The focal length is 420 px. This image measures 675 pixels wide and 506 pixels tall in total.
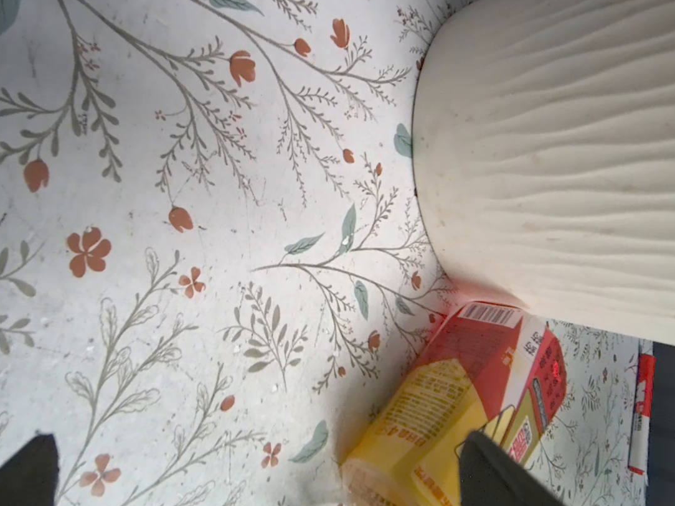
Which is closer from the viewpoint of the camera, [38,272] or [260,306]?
[38,272]

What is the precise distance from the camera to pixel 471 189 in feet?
0.868

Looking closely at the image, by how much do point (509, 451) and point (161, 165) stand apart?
0.218 metres

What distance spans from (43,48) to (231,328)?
13.0cm

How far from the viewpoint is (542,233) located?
9.75 inches

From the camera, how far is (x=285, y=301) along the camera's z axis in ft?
0.704

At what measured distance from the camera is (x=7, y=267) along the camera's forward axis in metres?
0.124

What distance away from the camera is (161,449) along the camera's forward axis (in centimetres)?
16.9

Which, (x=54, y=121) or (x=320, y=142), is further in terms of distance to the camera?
(x=320, y=142)

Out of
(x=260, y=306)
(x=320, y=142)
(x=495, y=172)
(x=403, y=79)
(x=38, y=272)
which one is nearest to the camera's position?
(x=38, y=272)

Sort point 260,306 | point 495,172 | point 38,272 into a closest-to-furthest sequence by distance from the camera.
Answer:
point 38,272
point 260,306
point 495,172

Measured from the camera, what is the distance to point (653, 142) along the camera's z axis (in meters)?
0.202

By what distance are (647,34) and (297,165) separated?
0.159 m

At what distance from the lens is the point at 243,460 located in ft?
0.656

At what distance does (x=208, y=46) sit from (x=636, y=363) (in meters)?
0.708

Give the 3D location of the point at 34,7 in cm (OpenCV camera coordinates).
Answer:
(-10.5, -8.0, 12.4)

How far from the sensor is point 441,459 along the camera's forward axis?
22.2 centimetres

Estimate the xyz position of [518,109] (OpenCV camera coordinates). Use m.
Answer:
(0.092, -0.072, 0.239)

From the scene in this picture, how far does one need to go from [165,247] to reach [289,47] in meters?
0.116

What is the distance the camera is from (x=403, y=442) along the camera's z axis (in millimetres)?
227

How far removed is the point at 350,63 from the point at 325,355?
0.156m

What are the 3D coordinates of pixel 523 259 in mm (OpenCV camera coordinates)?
(102, 2, 266)

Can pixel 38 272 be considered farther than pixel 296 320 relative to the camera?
No
